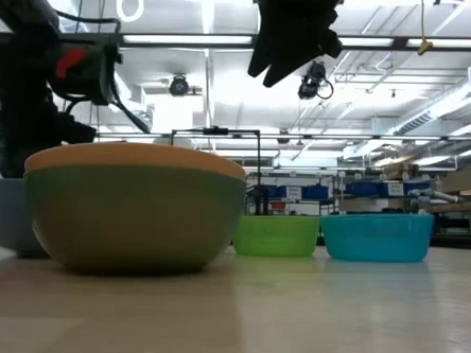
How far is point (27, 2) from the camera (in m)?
0.367
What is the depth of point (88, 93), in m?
0.398
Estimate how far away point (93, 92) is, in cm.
39.5
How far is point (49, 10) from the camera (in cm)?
40.3
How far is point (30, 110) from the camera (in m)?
0.391
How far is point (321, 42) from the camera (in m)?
0.455
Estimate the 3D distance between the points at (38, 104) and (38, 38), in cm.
8.8
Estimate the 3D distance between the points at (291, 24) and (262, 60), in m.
0.047
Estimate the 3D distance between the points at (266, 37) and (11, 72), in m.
0.280
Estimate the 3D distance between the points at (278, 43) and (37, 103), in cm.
27.7
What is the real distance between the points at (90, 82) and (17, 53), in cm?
8.0
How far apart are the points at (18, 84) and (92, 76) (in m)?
0.082
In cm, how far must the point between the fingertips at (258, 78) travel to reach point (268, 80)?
1.8
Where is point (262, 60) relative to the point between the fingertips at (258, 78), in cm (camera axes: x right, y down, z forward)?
0.1, -1.0, -3.1
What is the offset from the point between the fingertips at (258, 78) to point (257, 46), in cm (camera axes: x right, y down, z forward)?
-0.5, -2.7, -3.0
